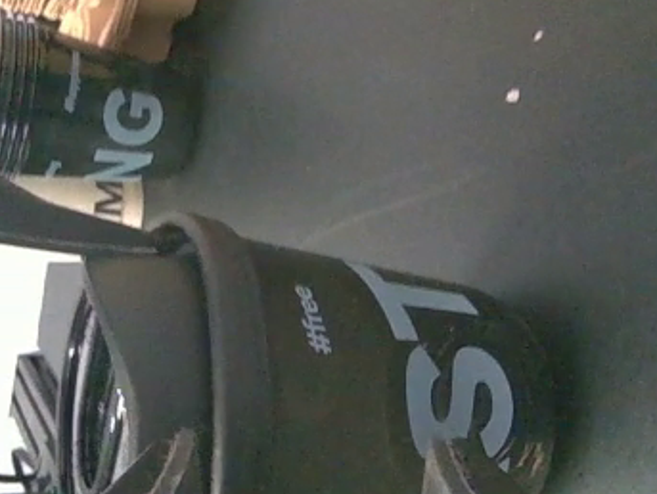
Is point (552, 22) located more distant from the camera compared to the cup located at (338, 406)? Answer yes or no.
Yes
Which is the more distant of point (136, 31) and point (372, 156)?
point (136, 31)
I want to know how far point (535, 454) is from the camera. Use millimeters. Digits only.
174
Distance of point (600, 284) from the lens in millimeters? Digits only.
181
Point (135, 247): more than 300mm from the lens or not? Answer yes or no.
No
